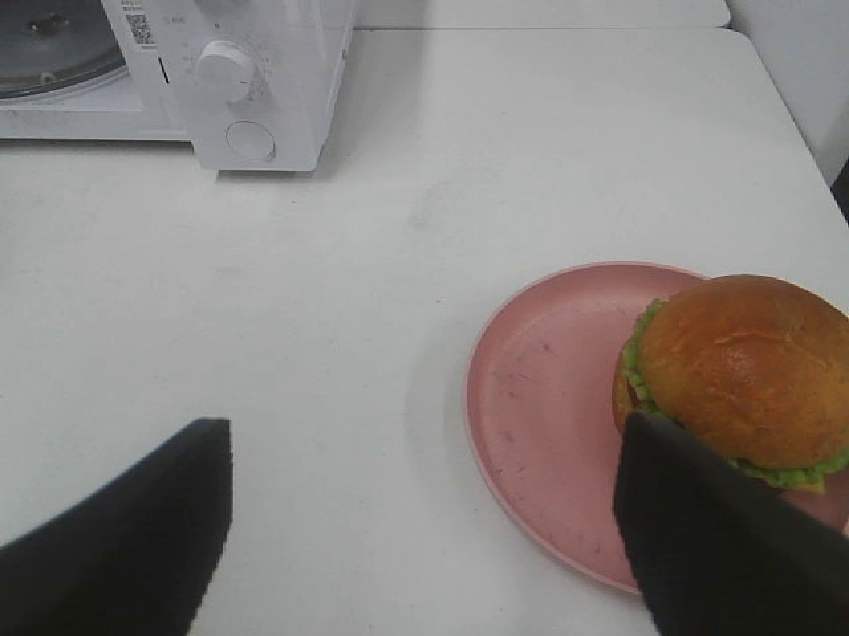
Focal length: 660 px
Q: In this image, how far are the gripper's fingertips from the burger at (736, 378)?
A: about 22.7 centimetres
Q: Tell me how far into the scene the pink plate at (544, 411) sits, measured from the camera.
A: about 38.9 centimetres
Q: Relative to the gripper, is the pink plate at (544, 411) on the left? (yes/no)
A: no
